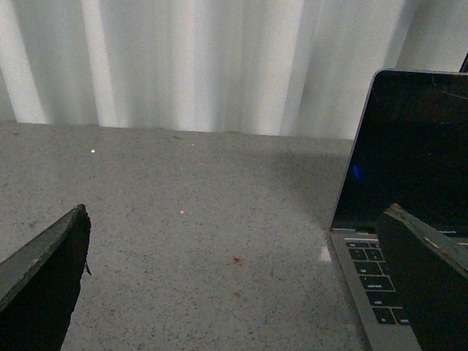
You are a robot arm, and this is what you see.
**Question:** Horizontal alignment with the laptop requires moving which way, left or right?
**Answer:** right

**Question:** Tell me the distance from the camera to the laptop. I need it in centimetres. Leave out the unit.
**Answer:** 38.0

